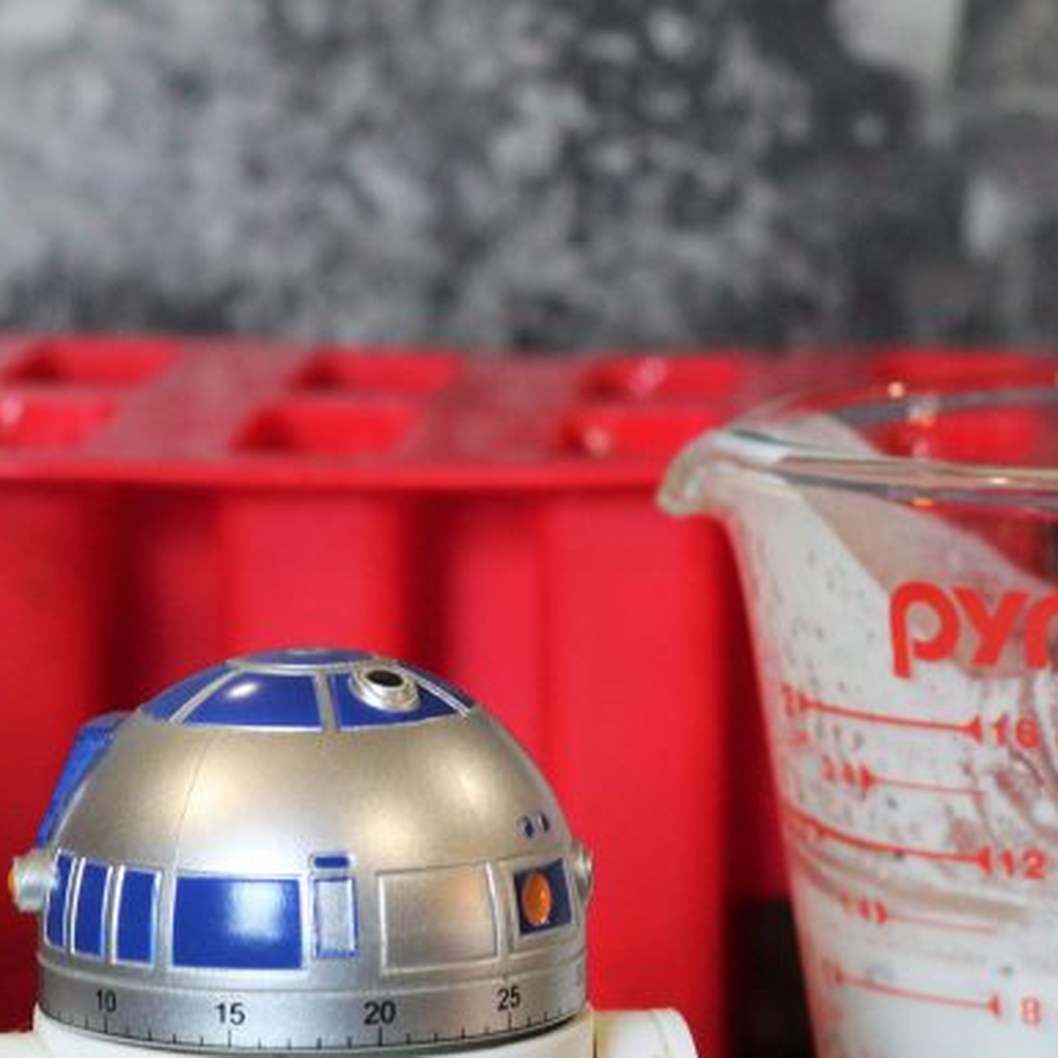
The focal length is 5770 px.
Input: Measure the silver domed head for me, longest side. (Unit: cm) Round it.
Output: 5 centimetres.
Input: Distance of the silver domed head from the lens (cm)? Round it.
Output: 55 centimetres.
